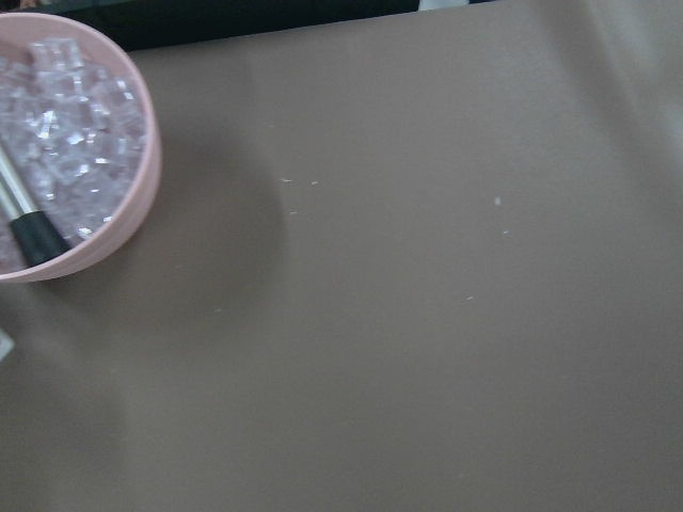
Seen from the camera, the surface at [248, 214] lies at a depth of 42.3 centimeters.
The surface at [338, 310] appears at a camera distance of 40.3 centimeters.
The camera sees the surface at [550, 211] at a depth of 41.9 centimeters.
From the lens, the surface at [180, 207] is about 42.5 centimeters away.
